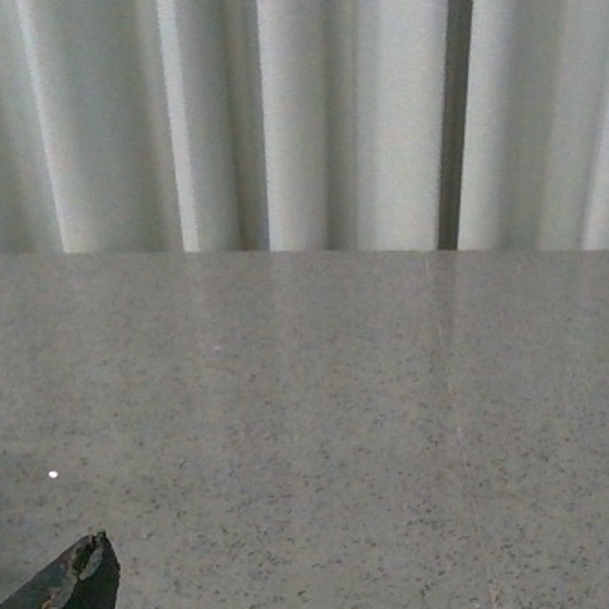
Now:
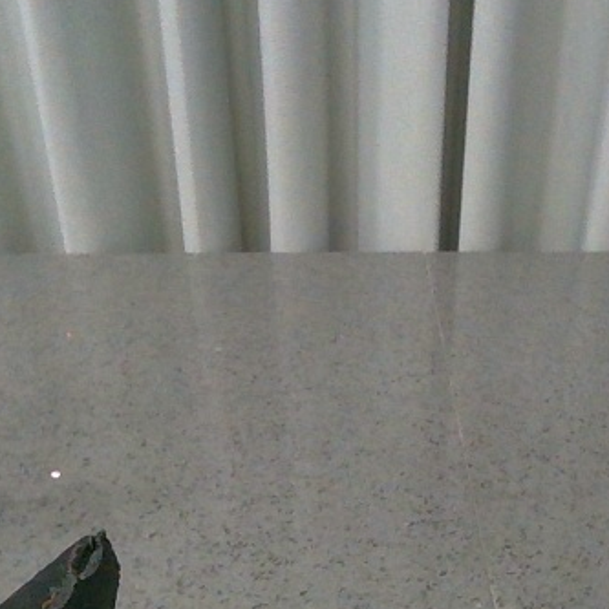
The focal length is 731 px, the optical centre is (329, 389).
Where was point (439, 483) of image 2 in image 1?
[438, 482]
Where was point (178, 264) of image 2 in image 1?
[177, 263]
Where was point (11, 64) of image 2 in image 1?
[9, 63]
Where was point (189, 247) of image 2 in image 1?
[188, 246]
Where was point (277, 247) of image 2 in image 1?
[275, 246]
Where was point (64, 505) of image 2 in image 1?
[62, 505]
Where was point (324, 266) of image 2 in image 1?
[323, 265]
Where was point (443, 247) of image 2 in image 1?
[442, 246]
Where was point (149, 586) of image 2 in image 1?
[146, 586]
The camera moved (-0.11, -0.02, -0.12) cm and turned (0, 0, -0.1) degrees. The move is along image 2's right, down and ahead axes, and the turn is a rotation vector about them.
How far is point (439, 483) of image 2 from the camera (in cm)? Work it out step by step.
Same point in image 1: (438, 482)
Lens distortion: small
Corrected for the turn = (438, 482) rotated by (0, 0, 0.1) degrees = (438, 482)
Disparity in x = 438 - 439 = -1 px, too small to triangulate
Estimated depth ≈ 37.6 cm
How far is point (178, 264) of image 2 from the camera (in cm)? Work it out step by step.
Same point in image 1: (177, 263)
Lens distortion: small
Corrected for the turn = (177, 263) rotated by (0, 0, 0.1) degrees = (177, 263)
Disparity in x = 177 - 178 = -1 px, too small to triangulate
Estimated depth ≈ 64.9 cm
